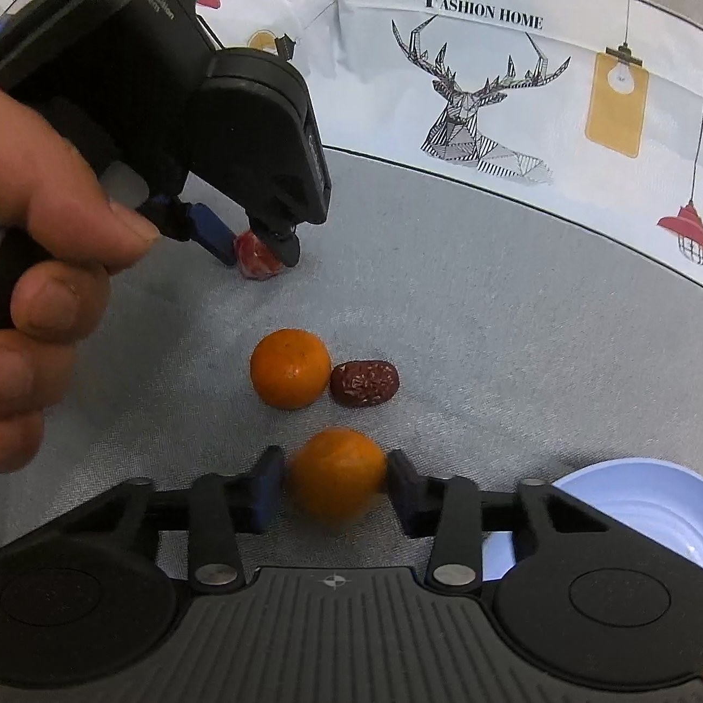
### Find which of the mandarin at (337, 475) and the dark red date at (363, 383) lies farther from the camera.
dark red date

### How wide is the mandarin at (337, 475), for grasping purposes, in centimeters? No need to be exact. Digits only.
3

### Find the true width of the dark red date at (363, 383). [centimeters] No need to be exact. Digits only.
2

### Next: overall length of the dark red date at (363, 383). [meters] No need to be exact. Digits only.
0.03

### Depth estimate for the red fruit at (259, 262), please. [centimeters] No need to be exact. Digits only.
23

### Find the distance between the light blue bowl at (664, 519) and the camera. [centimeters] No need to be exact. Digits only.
14

